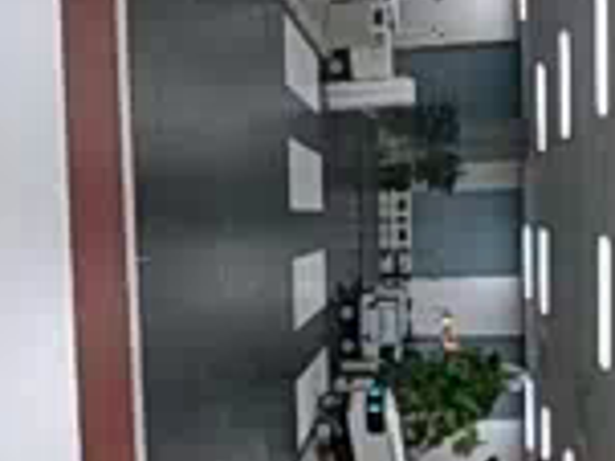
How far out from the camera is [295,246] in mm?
6897

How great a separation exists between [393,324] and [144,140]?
6.65 m

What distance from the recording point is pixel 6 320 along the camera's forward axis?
1.755ft

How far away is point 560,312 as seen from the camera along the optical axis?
384.05 inches

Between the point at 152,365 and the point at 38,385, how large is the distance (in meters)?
3.00

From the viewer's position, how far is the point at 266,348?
5687mm

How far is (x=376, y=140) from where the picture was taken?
10400 millimetres

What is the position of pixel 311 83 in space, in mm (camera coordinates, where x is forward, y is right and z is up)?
(8388, 18, 1362)

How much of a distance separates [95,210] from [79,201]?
0.13 meters

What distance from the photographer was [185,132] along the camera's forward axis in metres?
4.04

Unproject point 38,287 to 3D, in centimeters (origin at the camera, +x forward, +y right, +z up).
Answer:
(58.2, -18.1, -3.8)

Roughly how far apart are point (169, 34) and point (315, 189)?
4418mm

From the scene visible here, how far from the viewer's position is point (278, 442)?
5.99 meters

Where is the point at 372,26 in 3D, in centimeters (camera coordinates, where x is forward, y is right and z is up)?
(902.3, 62.8, 202.4)

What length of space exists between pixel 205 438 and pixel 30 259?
3800 mm

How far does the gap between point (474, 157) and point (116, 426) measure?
7863mm

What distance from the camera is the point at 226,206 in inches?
187.14

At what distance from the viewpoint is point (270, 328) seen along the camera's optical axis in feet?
19.40
